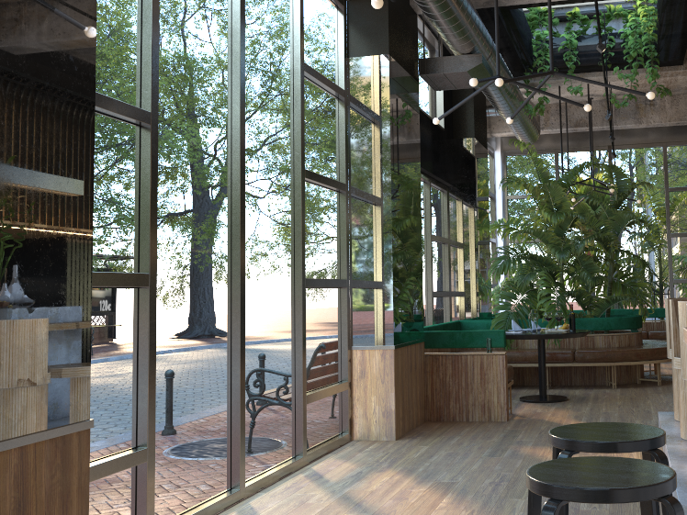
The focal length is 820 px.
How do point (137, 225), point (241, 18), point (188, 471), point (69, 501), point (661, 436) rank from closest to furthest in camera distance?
1. point (661, 436)
2. point (69, 501)
3. point (137, 225)
4. point (188, 471)
5. point (241, 18)

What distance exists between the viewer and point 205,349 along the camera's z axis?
4856mm

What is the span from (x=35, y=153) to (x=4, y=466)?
1.02 m

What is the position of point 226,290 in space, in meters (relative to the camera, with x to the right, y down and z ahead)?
(-0.70, 0.20, 5.11)

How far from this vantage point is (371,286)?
22.8 feet

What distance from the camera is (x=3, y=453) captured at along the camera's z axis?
9.10ft

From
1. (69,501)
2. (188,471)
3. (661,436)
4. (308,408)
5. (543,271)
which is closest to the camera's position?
(661,436)

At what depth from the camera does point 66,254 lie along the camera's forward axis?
3.07 metres

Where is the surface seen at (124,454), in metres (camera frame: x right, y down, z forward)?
(-1.00, 0.91, 4.04)

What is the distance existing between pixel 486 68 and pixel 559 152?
23.2 ft

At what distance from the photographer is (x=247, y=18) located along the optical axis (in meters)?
5.45

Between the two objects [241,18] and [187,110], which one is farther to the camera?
[241,18]

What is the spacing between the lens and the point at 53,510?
2.99 meters

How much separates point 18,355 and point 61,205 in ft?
1.79

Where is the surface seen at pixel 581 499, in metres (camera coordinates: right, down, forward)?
(0.61, 0.62, 2.05)

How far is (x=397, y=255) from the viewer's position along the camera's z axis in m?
7.05

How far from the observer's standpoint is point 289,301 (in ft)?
19.6

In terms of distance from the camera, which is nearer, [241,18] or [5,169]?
[5,169]

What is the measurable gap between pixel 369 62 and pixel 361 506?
151 inches

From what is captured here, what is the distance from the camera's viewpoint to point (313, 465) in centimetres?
600

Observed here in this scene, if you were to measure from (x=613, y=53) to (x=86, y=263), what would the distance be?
8284 mm

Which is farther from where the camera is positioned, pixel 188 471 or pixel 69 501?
pixel 188 471

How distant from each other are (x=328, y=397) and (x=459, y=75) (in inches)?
133
